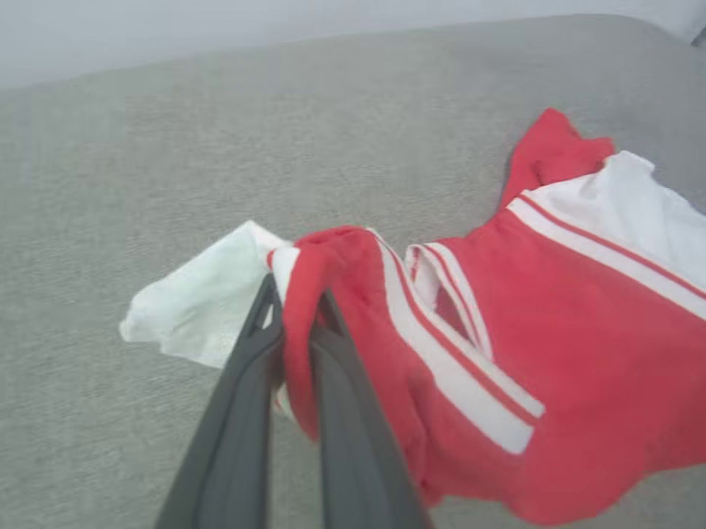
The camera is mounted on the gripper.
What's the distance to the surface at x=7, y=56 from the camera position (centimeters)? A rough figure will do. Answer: 38
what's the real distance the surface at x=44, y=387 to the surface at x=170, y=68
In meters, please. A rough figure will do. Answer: 0.29
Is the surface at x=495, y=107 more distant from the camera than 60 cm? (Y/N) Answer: N
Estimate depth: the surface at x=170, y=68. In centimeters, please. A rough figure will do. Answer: 31
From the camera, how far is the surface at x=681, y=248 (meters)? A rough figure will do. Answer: 0.21
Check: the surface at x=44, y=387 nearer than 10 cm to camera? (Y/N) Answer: N
